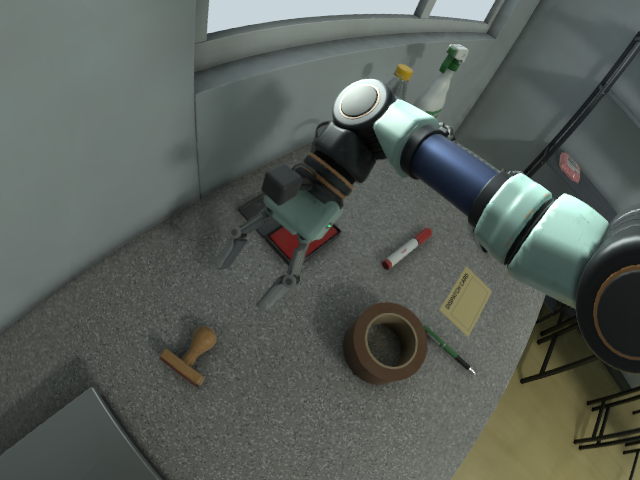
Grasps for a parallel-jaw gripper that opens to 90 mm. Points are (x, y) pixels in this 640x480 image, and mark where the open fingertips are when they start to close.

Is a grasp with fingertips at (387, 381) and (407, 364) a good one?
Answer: No

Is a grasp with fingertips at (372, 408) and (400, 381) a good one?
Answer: No

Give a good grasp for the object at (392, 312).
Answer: [[390, 360], [404, 385]]

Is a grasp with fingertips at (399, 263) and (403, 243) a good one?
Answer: No

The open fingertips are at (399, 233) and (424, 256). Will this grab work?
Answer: Yes

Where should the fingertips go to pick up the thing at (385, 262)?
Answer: [[400, 241], [413, 257]]

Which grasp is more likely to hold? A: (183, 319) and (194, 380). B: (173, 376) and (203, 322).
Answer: B

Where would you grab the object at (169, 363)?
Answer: [[178, 380], [204, 324]]

